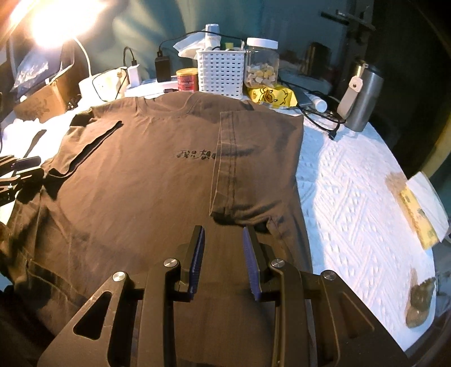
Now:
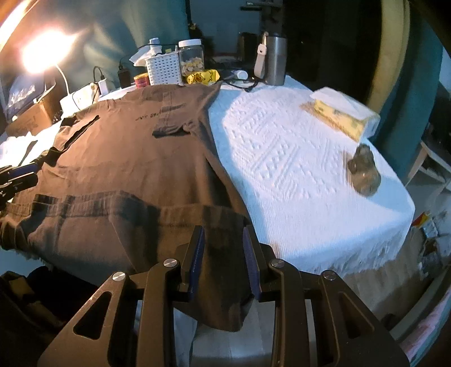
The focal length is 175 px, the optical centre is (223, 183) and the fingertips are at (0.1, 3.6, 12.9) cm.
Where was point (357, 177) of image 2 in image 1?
[413, 312]
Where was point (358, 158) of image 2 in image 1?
[422, 292]
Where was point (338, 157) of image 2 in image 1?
[408, 278]
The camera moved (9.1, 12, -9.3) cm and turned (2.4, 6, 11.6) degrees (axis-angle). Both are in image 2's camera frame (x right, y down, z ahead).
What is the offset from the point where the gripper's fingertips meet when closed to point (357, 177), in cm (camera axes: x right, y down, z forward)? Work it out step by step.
Same point in image 1: (413, 312)
Lens distortion: too large to triangulate
Depth by eye: about 16.8 cm
Right of the camera: about 16.4 cm
Down from the camera: about -0.8 cm
From the fingertips = (right, down, depth) - fingertips = (16.4, -0.8, 16.8) - (0.1, 3.6, 12.9) = (16.3, -4.4, 3.9) cm
Would closing now pinch that exact spot? no
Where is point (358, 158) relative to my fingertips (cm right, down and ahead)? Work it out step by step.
Same point in image 1: (422, 292)
Lens distortion: too large to triangulate
Depth by eye: about 17.4 cm
Right of the camera: about 17.4 cm
Down from the camera: about -3.2 cm
From the fingertips = (right, down, depth) - fingertips = (17.4, -3.2, 17.4) - (0.1, 3.6, 12.9) = (17.3, -6.8, 4.5) cm
Would closing now pinch that exact spot? no
